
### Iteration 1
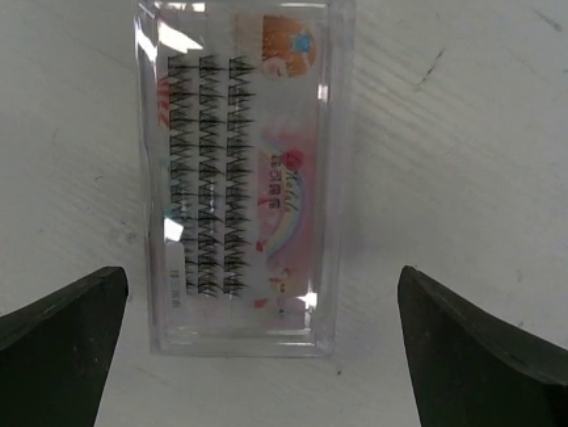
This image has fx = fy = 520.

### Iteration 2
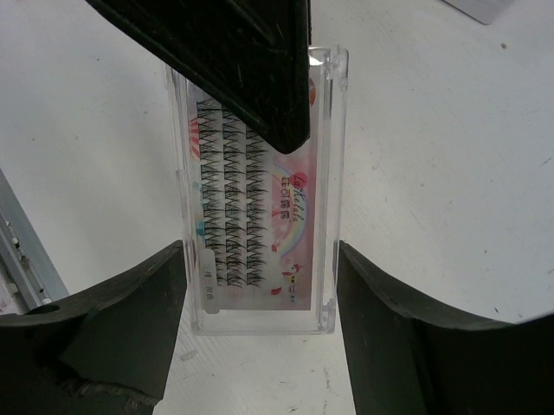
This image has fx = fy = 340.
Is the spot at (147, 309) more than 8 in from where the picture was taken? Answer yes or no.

no

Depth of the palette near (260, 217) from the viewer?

approximately 5 in

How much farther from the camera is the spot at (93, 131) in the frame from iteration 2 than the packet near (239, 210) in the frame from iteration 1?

5 in

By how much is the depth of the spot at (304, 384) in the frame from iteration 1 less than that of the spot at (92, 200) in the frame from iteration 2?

4 in

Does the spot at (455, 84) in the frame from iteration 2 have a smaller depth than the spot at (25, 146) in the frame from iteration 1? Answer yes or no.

no

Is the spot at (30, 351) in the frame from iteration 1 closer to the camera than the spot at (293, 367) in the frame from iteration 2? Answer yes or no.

yes

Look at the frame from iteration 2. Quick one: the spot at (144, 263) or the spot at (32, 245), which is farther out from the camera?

the spot at (32, 245)

